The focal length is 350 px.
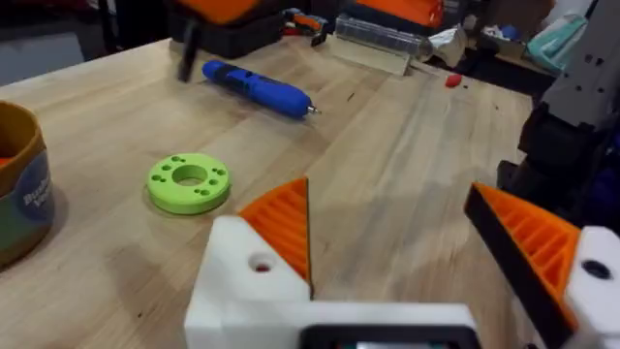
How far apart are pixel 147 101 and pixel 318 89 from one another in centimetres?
30.7

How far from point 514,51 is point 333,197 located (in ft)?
4.07

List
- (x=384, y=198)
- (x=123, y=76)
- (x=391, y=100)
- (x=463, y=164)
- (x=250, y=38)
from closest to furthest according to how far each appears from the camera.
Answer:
(x=384, y=198) → (x=463, y=164) → (x=123, y=76) → (x=391, y=100) → (x=250, y=38)

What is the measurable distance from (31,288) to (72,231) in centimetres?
6.3

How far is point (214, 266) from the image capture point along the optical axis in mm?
128

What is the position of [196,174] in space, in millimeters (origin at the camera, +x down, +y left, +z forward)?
(-5, 131, 416)

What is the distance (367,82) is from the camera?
0.75 meters

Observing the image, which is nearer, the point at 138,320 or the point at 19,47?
the point at 138,320

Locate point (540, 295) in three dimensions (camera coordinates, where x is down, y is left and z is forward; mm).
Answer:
(48, -95, 143)

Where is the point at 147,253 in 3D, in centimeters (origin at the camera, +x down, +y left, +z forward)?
(7.0, 14.9, 32.9)

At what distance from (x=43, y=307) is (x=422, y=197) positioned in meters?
0.41

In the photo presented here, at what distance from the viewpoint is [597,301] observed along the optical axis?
0.13 metres

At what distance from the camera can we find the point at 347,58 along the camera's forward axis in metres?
0.85

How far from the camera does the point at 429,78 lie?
83.6cm

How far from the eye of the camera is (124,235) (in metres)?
0.34

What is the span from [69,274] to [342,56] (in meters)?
0.73

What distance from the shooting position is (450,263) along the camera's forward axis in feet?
1.26

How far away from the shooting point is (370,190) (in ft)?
1.51

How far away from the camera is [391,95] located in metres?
0.72

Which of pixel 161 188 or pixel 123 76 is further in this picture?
pixel 123 76

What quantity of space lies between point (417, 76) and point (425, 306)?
81.5cm

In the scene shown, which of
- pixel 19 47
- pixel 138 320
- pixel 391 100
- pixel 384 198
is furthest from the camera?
pixel 19 47
